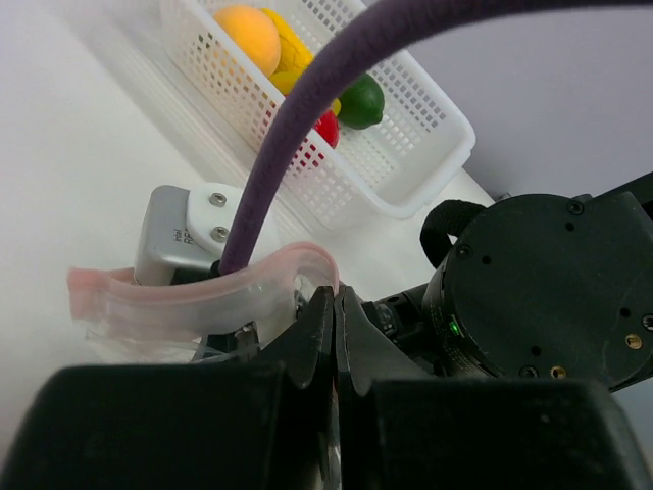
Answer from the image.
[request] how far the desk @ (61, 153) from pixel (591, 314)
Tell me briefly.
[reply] Just about 373 mm.
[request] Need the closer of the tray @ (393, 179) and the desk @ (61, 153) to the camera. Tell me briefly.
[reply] The nearer one is the desk.
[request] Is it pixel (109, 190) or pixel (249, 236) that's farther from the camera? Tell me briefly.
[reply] That would be pixel (109, 190).
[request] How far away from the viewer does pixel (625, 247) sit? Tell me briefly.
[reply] Around 109 mm.
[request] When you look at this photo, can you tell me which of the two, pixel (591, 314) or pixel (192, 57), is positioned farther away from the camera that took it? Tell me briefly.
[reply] That would be pixel (192, 57).
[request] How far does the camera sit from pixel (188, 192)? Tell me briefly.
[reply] Its depth is about 133 mm.
